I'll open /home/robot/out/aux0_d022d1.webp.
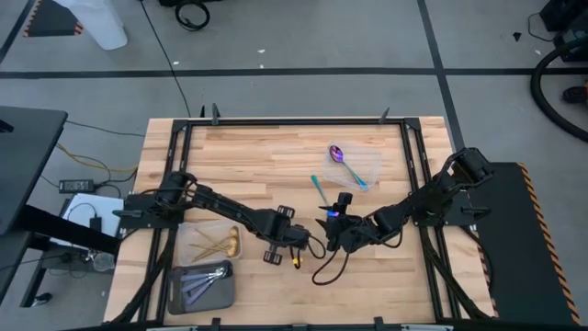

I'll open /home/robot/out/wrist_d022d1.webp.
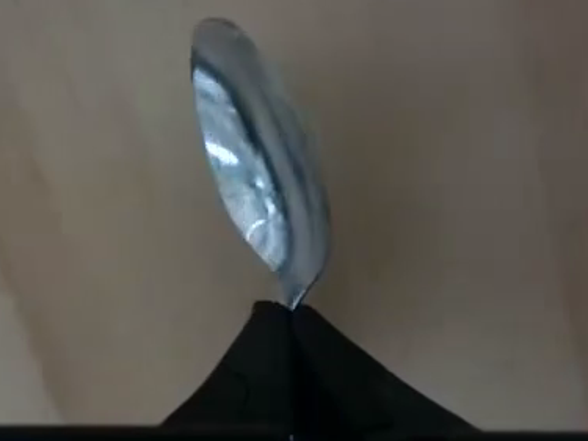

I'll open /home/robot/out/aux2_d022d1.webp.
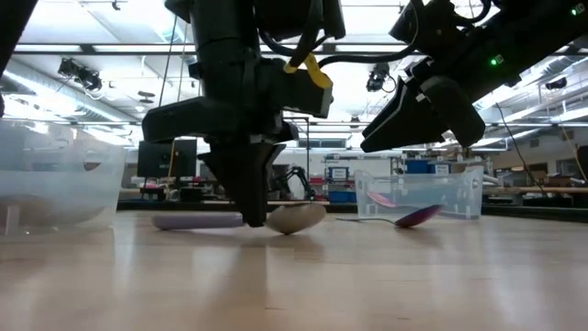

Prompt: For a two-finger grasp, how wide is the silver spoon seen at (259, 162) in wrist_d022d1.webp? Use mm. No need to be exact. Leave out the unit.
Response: 20

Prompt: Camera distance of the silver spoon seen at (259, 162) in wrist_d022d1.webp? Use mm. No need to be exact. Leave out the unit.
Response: 98

